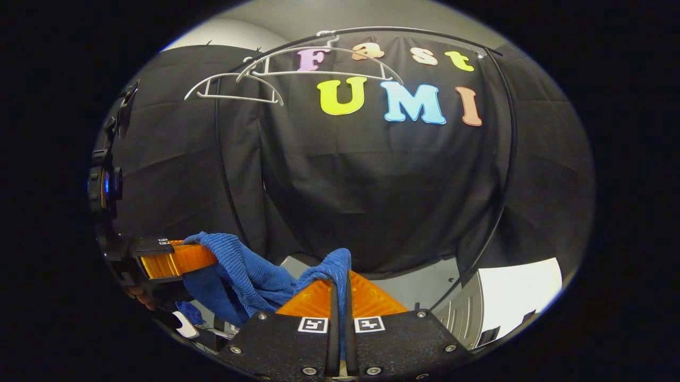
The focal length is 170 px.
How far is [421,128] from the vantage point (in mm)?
783

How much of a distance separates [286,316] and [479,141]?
1.134m

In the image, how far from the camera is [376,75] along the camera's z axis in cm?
77.0

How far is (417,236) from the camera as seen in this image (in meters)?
1.009

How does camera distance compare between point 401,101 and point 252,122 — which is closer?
point 401,101

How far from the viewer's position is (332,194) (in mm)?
989

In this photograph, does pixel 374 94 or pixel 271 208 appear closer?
pixel 374 94

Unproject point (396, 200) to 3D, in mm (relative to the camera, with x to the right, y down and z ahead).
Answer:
(314, 36, 933)

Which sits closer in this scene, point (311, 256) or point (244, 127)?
point (244, 127)

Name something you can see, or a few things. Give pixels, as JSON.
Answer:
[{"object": "black curved rail", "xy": [414, 30]}]

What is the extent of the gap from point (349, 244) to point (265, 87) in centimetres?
142.3

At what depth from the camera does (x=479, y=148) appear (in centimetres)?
71.6

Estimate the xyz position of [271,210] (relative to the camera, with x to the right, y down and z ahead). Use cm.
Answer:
(-49.2, 12.5, 112.1)

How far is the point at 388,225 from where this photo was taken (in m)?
0.995

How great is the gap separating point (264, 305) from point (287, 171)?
0.992 m

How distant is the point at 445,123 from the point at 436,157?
234 mm

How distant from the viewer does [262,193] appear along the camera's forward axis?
3.768 feet

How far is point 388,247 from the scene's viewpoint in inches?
41.77
